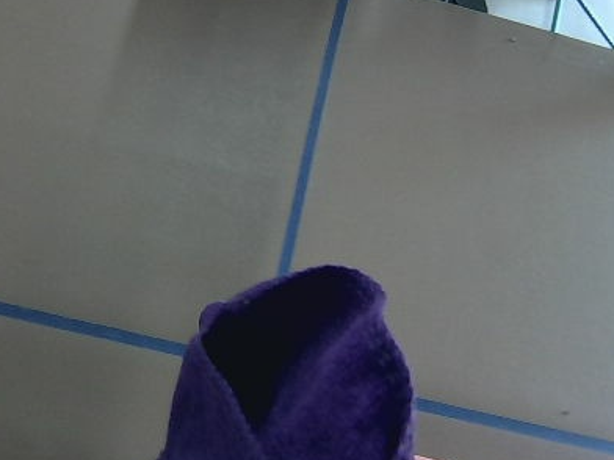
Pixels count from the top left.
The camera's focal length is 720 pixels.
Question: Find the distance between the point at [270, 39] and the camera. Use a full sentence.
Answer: Relative to the camera, the point at [270, 39] sits at a depth of 67.5 cm.

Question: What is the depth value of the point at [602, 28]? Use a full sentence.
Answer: Along the camera's viewing axis, the point at [602, 28] is 86.4 cm out.

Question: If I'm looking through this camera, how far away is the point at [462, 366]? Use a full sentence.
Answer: The camera's distance to the point at [462, 366] comes out to 62.0 cm.

